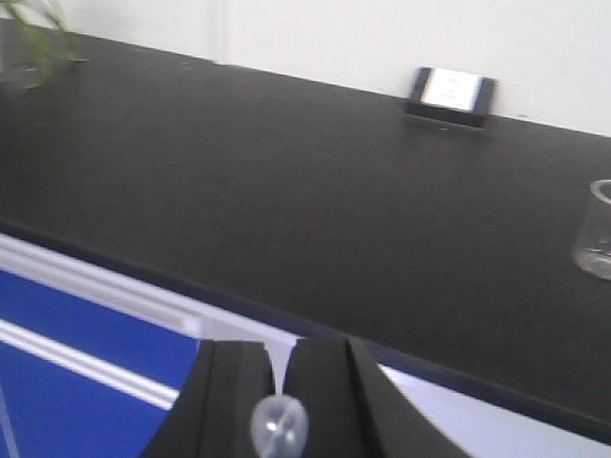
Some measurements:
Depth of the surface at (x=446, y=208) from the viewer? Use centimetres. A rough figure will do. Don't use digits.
eighty centimetres
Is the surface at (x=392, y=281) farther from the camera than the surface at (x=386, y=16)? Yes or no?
no
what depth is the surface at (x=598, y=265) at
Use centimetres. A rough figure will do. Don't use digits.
sixty-eight centimetres
